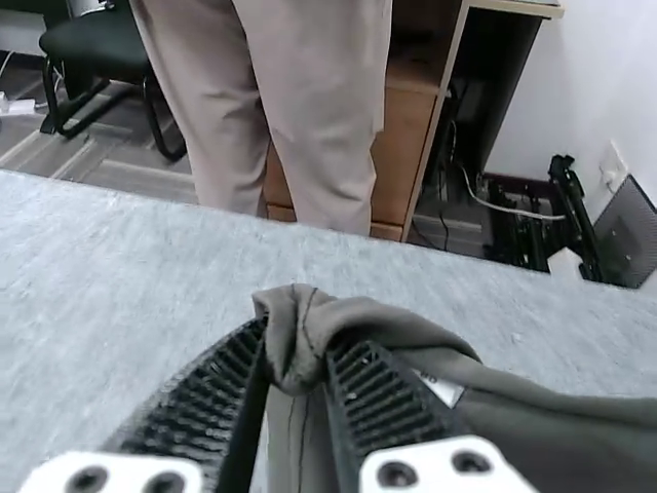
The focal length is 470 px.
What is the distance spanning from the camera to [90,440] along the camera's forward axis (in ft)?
1.01

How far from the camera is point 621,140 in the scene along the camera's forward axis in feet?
3.56

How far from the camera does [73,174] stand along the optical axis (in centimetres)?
157.7

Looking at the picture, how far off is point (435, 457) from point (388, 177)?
0.93m

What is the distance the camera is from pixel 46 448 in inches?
11.94

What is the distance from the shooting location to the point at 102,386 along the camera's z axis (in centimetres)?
33.7

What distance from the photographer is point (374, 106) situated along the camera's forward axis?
0.65 m

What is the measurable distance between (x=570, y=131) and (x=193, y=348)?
1228 millimetres

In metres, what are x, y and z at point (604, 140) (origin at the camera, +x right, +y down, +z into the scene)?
(0.707, -0.249, 1.153)

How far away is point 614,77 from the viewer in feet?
3.65

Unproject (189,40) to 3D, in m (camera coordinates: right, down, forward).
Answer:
(-0.170, -0.269, 0.628)

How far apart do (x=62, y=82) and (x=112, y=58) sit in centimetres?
69.0

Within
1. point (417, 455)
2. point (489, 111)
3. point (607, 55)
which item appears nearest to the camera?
point (417, 455)

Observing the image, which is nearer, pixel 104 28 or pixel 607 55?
pixel 607 55

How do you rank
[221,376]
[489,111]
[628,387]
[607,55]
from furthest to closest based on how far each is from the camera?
[489,111] > [607,55] > [628,387] > [221,376]

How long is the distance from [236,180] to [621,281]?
0.87 m

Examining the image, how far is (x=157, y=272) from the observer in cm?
41.8

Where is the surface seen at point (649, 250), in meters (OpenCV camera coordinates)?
(0.683, 0.018, 0.961)

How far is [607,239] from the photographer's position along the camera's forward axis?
110.1 cm

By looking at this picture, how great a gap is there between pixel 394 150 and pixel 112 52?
91.8cm

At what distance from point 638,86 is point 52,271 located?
3.891 ft

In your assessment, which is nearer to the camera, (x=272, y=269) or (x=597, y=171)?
(x=272, y=269)

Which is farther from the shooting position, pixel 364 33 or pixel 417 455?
pixel 364 33
